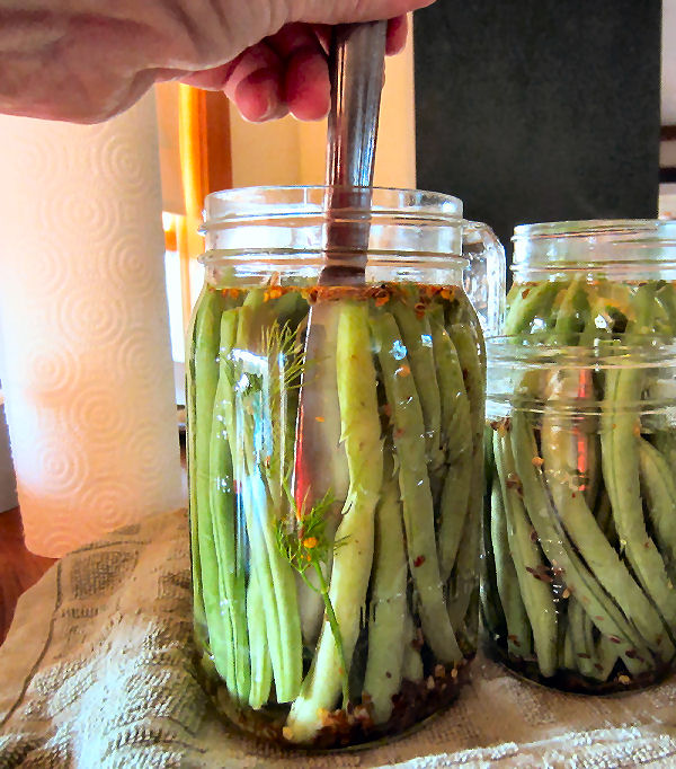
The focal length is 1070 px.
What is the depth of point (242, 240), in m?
0.352
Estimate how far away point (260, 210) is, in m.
0.345
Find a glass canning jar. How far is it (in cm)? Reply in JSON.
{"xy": [336, 467], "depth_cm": 32.7}
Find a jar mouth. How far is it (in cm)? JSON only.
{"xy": [313, 221], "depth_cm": 34.0}
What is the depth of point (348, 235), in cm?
33.6
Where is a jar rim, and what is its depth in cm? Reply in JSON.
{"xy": [313, 203], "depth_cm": 34.3}
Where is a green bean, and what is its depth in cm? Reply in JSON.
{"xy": [349, 524], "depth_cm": 32.7}
